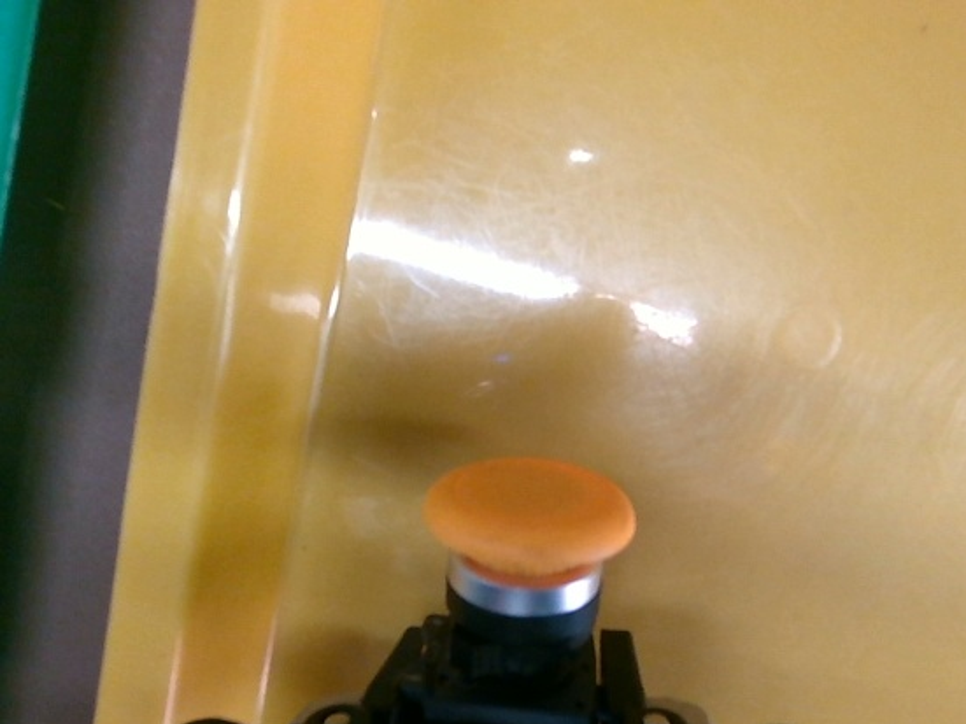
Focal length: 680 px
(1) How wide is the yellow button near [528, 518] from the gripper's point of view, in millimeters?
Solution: About 38 mm
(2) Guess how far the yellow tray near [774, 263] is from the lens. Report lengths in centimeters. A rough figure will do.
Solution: About 16 cm
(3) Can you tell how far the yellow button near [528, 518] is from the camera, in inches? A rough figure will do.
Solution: About 5 in
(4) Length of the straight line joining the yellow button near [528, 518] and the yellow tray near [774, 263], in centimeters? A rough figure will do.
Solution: About 8 cm
